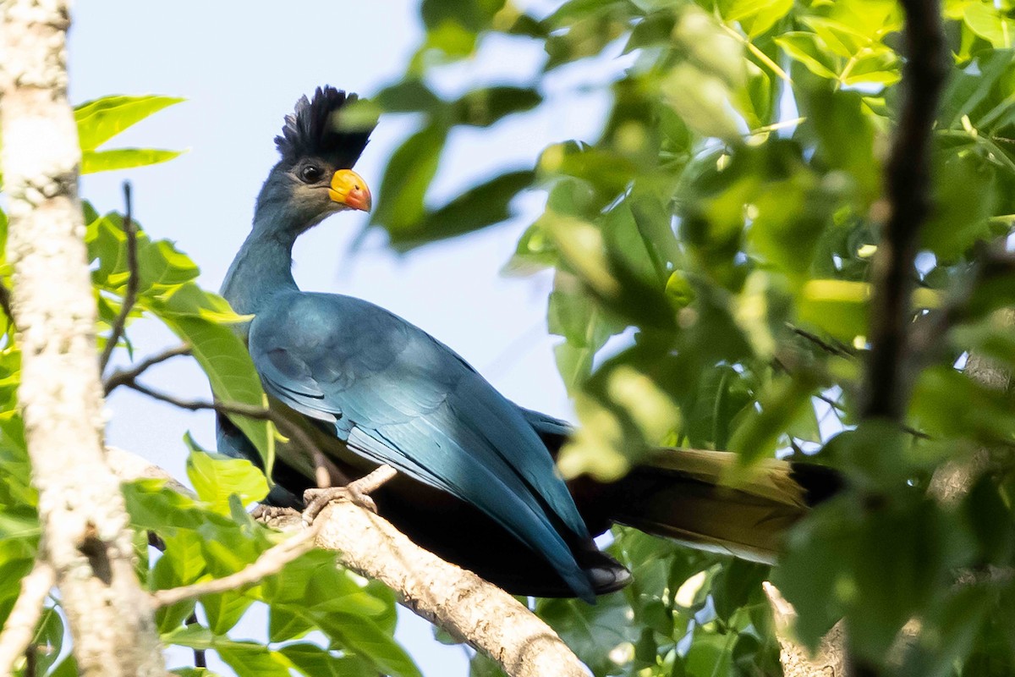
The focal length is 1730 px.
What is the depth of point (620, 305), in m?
1.077
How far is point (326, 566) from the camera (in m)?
1.549
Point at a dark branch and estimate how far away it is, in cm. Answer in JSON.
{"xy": [263, 415], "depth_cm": 148.1}
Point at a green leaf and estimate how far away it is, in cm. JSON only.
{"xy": [222, 368], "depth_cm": 154.5}
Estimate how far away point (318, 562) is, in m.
1.545
